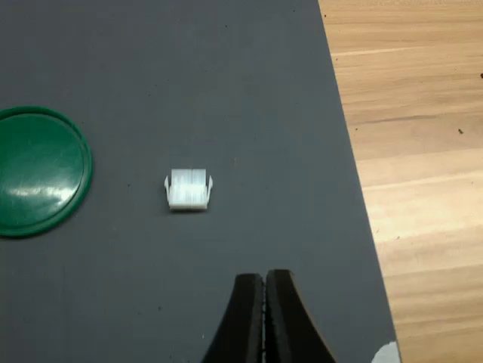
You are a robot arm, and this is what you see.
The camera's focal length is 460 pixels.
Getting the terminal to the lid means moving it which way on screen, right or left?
left
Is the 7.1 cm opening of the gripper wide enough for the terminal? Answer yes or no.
yes
